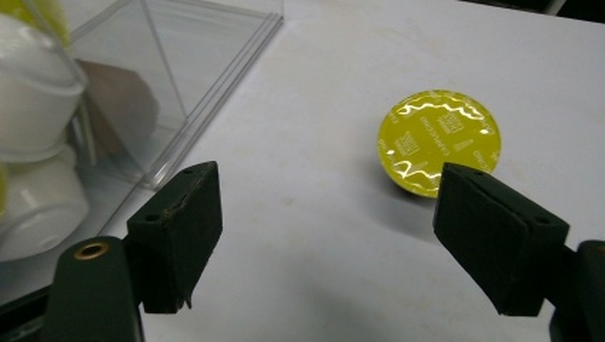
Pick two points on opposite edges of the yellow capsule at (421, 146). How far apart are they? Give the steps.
True size ≈ 5.4 cm
Endpoints: (383, 164), (491, 116)
Size in pixels = √((491 − 383)² + (164 − 116)²) = 118 px
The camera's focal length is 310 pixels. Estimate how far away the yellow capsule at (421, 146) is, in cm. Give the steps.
Depth = focal length × true size / size in pixels = 310 × 5.4 / 118 = 14.2 cm
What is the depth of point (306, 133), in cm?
19.3
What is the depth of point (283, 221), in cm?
15.7
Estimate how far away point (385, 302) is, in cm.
13.6
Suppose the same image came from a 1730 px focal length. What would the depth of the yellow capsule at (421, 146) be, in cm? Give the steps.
Depth = focal length × true size / size in pixels = 1730 × 5.4 / 118 = 79.2 cm
